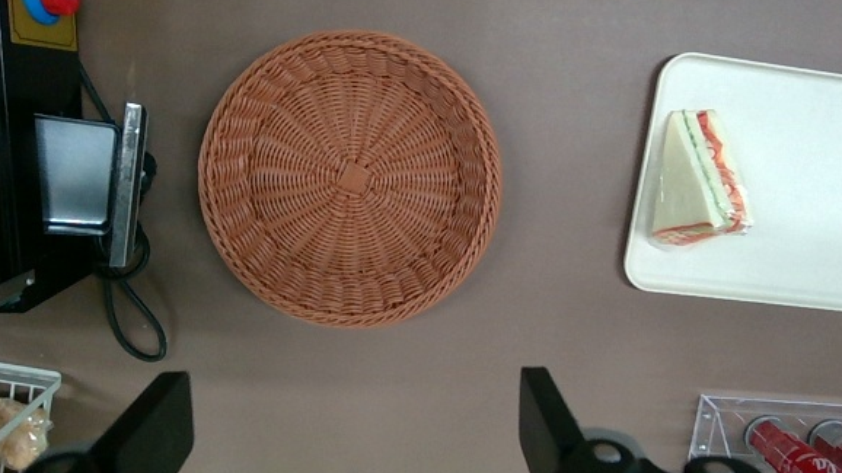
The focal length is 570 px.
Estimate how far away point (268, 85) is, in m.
0.546
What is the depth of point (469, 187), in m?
0.582
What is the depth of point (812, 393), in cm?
68.1
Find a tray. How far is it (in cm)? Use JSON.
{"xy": [822, 194], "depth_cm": 63.8}
